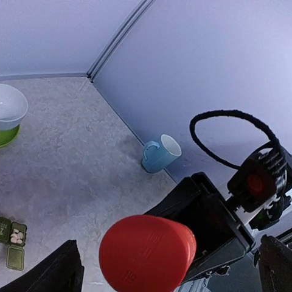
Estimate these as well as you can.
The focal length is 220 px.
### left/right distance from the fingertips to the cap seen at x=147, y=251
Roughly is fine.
Left: 12 mm.

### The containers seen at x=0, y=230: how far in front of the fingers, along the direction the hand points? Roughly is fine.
106 mm.

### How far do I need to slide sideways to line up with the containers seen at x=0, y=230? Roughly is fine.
Left: 265 mm.

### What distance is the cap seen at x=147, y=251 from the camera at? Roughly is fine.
107 mm.

